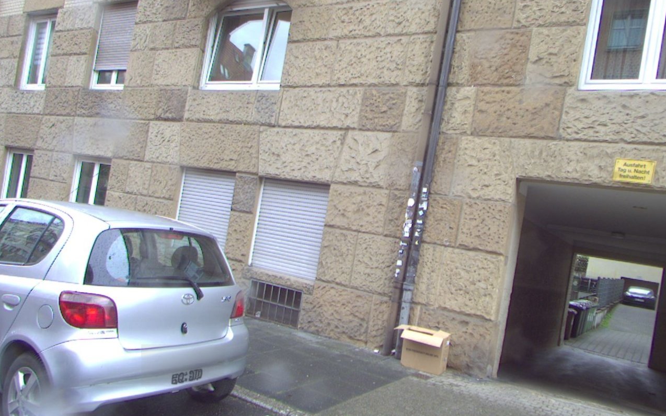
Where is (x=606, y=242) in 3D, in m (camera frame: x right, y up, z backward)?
(6.89, -0.83, -12.66)

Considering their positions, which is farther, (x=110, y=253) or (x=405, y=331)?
(x=405, y=331)

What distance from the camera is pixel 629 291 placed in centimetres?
3293

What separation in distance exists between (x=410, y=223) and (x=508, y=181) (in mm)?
1318

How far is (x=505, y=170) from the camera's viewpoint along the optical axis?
621 cm

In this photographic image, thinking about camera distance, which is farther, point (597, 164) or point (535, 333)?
point (535, 333)

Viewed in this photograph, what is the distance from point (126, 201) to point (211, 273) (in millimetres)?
6571

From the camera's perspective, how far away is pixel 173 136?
31.6 ft

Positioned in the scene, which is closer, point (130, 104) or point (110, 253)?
point (110, 253)

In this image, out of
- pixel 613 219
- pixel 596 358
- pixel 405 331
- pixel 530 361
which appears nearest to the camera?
pixel 405 331

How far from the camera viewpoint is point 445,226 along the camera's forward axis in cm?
650

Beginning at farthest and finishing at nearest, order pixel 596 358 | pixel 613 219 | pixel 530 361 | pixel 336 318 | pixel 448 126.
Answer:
pixel 596 358, pixel 530 361, pixel 613 219, pixel 336 318, pixel 448 126

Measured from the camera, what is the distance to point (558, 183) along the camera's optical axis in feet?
19.5

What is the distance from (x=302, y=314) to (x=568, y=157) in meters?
4.13

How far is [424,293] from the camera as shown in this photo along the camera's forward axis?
6.53 meters

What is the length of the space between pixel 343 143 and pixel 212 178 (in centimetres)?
277

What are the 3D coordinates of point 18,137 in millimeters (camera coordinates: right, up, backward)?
(-7383, 1573, -12652)

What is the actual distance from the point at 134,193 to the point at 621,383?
32.5 ft

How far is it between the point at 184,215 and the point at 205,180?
742 millimetres

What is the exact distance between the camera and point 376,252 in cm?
702

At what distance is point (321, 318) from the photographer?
7.37 meters

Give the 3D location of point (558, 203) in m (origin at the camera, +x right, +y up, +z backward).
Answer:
(3.39, 0.07, -7.61)

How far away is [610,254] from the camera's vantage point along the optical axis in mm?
13611
